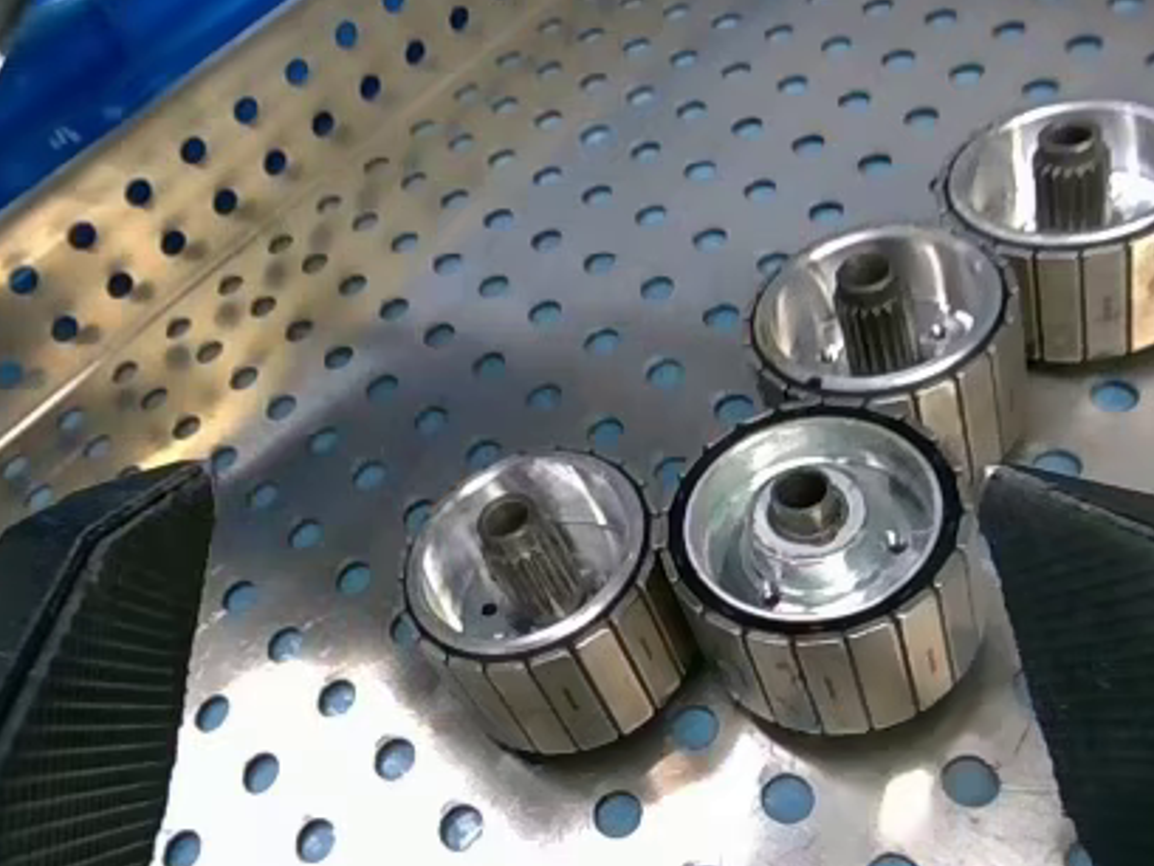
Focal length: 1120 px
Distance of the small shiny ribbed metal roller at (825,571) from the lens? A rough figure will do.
13 centimeters
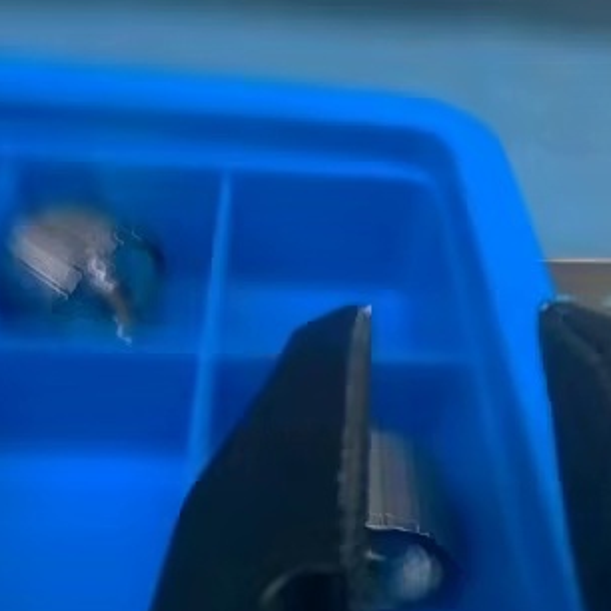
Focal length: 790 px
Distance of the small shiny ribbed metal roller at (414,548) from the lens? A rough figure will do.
14 centimeters
